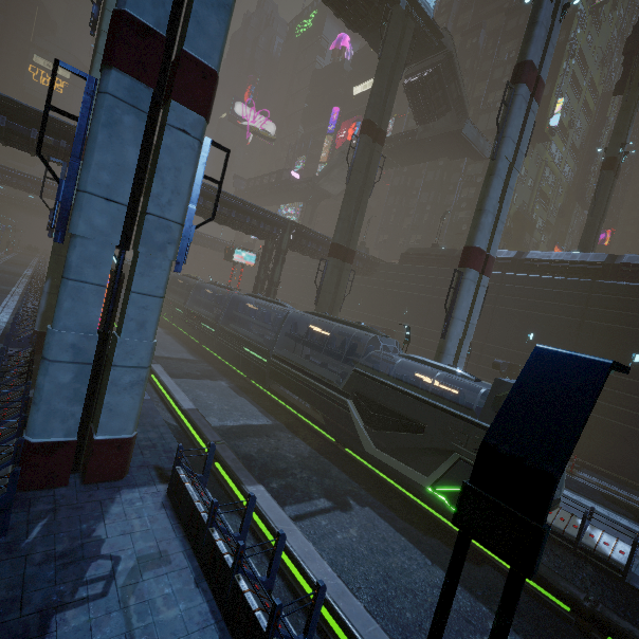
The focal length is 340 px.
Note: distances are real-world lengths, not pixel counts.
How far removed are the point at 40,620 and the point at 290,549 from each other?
4.85m

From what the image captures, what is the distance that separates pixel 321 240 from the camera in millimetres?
32892

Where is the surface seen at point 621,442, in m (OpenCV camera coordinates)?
(18.86, 7.72, 21.28)

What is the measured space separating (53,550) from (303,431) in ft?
40.8

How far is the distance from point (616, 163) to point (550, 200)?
2322 centimetres

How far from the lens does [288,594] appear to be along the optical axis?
7.66m

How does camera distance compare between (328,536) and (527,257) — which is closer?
(328,536)

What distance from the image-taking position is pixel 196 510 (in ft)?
23.4

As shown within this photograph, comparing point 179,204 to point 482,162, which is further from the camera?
point 482,162

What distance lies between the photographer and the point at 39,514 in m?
6.77

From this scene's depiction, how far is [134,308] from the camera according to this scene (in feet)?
25.9

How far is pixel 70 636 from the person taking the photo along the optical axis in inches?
189

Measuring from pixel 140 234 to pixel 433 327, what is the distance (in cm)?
2902

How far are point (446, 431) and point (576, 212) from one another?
60.3 m

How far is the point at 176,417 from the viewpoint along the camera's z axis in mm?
15048

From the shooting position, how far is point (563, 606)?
940cm

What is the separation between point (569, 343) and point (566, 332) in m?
0.78

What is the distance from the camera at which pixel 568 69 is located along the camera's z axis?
131ft

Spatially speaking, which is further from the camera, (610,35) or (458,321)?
(610,35)

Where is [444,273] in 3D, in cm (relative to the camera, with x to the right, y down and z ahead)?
(1185, -432, 3225)

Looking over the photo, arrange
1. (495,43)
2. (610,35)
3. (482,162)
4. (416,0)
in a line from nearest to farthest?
(416,0) < (482,162) < (495,43) < (610,35)

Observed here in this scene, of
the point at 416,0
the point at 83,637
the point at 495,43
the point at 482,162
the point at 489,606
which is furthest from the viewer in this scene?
the point at 495,43

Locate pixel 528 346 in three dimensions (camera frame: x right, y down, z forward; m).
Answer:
(15.99, 2.09, 26.10)
